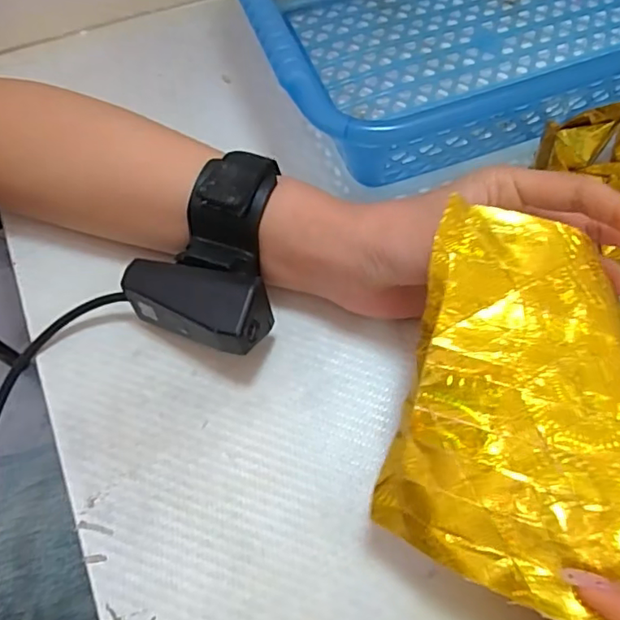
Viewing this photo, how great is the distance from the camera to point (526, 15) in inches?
14.83

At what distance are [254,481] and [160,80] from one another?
0.895 ft

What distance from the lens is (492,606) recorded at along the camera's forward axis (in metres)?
0.239

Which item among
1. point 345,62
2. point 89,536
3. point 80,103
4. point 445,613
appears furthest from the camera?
point 345,62

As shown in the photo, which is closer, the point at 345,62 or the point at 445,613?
the point at 445,613

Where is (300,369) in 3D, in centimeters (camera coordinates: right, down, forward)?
(-0.4, 2.9, 28.9)

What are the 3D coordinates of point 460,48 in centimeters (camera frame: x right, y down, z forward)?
(10.7, -18.7, 37.0)

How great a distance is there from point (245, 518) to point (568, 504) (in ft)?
0.464

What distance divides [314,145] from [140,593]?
0.257 m

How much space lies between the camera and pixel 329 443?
274 millimetres

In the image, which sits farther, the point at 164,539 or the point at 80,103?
the point at 80,103

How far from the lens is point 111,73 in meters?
0.383

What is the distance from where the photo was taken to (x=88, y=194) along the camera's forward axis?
0.289 m

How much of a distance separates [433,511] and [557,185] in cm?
14.4

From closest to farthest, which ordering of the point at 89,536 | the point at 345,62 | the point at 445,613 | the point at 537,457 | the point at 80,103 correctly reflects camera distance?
1. the point at 537,457
2. the point at 445,613
3. the point at 89,536
4. the point at 80,103
5. the point at 345,62

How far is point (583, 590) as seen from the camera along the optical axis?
17.8cm

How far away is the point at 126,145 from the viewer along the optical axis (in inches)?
11.10

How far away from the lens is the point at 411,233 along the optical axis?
0.235 metres

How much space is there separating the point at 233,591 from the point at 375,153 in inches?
8.44

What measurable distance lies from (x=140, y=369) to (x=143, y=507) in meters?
0.066

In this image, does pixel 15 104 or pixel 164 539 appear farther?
pixel 15 104

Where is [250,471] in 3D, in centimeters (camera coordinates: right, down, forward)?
(-2.6, 7.5, 27.1)

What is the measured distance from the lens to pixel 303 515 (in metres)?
0.261
